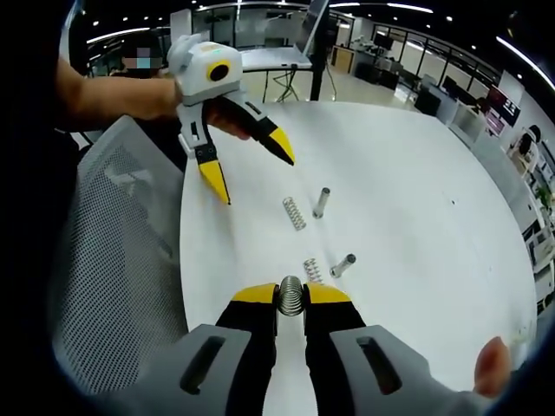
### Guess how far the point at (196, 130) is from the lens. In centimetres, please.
17.3 centimeters

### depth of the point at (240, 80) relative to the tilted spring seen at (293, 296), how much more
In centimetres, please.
7.3 centimeters

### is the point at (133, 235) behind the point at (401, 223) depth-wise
nope

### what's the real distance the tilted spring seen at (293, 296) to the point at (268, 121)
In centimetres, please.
19.3 centimeters

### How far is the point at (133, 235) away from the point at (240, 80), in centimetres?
24.3 centimeters

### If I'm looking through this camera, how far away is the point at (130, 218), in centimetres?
18.6 centimeters

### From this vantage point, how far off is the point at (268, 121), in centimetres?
21.0 centimeters

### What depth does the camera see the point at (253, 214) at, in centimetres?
27.7 centimeters

